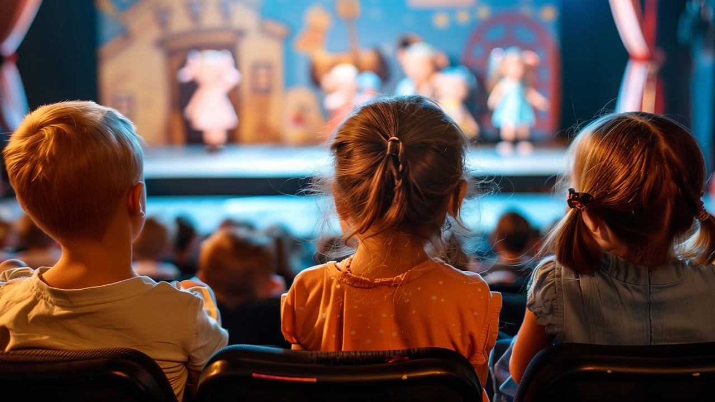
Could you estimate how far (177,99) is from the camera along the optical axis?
525 centimetres

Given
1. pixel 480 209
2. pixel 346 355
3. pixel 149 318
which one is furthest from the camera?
pixel 480 209

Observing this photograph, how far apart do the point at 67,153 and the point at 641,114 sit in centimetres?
102

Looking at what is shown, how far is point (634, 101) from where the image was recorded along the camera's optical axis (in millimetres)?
4766

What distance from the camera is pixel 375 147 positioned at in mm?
1051

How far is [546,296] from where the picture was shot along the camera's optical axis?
109cm

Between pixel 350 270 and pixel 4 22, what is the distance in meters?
5.16

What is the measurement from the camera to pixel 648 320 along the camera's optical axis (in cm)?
108

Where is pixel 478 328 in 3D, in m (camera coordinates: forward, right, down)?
(1.06, 0.21, 0.22)

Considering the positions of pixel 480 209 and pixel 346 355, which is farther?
pixel 480 209

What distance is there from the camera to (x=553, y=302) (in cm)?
109

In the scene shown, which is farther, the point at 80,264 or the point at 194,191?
the point at 194,191

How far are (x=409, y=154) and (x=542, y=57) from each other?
4.37m

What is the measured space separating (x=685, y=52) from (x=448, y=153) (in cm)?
455

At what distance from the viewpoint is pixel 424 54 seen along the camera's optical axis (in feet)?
16.6

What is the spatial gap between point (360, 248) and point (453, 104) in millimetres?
4132

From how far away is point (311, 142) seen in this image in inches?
207

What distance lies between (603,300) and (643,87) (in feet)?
14.0

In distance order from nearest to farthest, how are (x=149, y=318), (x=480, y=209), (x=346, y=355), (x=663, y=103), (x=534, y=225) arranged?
(x=346, y=355) → (x=149, y=318) → (x=480, y=209) → (x=534, y=225) → (x=663, y=103)

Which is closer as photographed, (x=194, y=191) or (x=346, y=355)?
(x=346, y=355)

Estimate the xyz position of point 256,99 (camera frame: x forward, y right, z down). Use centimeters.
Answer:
(525, -88, -88)

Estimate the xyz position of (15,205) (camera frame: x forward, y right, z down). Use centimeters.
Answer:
(505, -286, 4)

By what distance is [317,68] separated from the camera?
5160 mm
